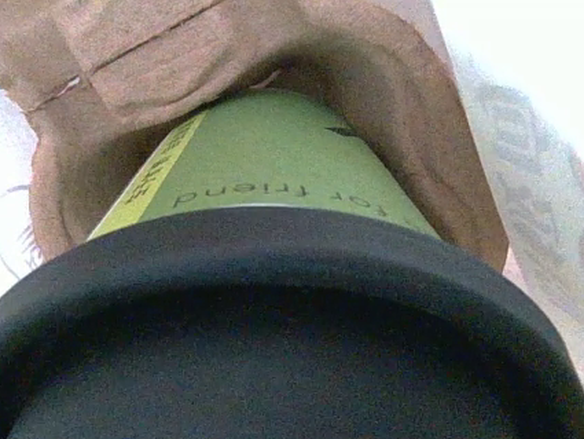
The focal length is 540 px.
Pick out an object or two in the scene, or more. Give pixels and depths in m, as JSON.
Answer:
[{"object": "brown moulded cardboard pocket", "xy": [166, 14], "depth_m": 0.127}, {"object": "black lid", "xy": [263, 330], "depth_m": 0.059}, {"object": "takeout coffee", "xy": [263, 179], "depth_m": 0.082}]

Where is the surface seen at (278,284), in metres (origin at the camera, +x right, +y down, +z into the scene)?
(-0.002, 0.007, 0.060)

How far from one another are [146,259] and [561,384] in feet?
0.171

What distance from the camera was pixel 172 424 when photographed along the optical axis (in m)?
0.051

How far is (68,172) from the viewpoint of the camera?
0.469 feet

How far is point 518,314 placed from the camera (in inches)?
2.56

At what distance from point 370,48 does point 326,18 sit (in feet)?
0.042

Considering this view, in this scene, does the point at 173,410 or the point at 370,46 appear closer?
the point at 173,410

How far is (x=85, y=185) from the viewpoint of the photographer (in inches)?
5.77

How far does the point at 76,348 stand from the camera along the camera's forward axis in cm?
6.2

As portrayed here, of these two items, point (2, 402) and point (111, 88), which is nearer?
point (2, 402)

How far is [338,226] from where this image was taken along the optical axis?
6.3 cm

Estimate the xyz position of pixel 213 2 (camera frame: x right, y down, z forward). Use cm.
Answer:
(-1.8, -4.9, 12.7)

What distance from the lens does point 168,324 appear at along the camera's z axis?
0.061m

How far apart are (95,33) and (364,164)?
0.072 m

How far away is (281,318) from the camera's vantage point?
6.1cm

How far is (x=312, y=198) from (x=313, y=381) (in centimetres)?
2.9
